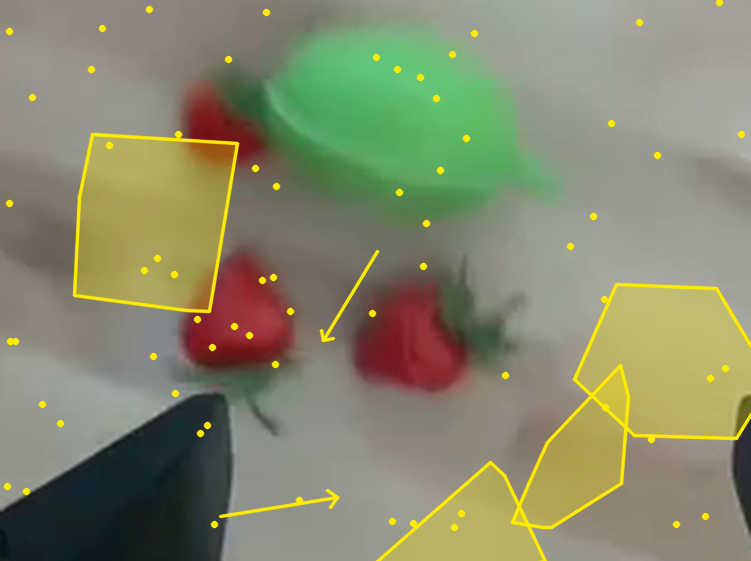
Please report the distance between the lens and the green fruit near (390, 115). 24.9 cm.
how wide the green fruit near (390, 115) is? 6.7 cm.
